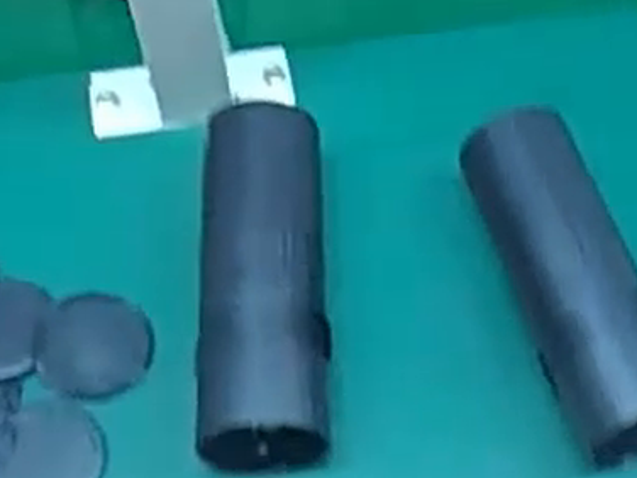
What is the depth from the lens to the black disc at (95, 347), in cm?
57.4
